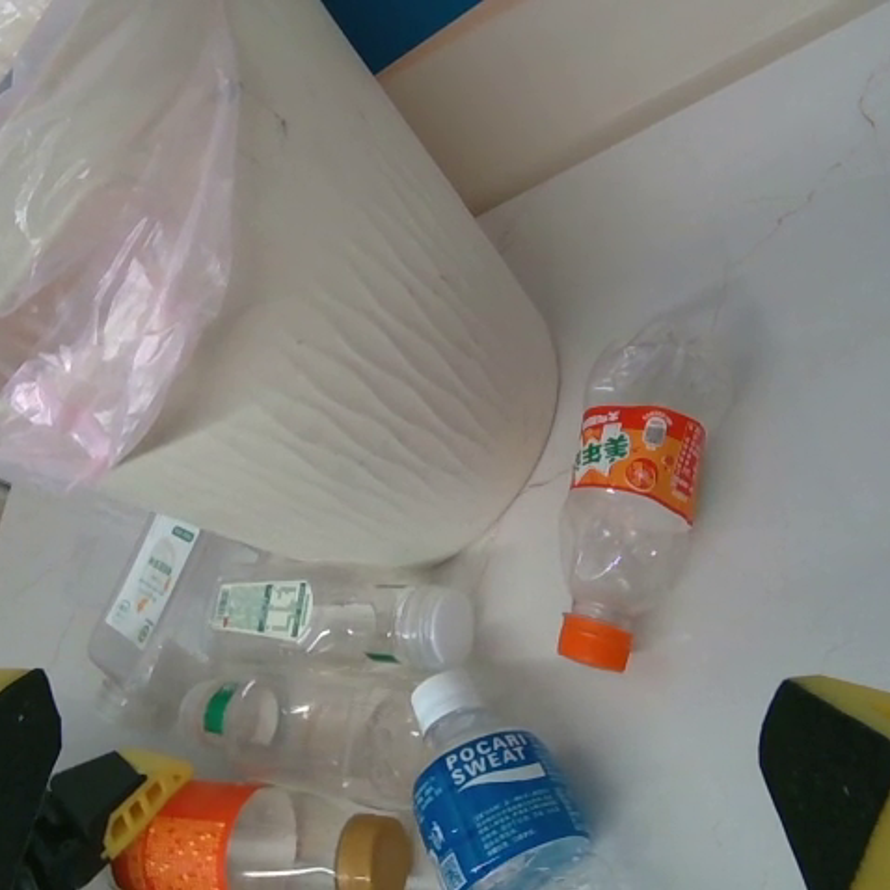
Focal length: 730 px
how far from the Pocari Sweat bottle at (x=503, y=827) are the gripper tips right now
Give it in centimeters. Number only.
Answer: 21.5
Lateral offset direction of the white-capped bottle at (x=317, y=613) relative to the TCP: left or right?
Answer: left
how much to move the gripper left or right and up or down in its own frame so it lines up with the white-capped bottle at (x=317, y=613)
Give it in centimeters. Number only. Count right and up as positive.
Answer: -4.6, -17.9
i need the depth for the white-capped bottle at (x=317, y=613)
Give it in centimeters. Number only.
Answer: 38.5
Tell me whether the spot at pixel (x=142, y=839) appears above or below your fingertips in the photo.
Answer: below
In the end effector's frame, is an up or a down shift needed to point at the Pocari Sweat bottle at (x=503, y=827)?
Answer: down
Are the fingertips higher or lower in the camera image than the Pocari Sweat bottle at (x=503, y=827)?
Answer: higher
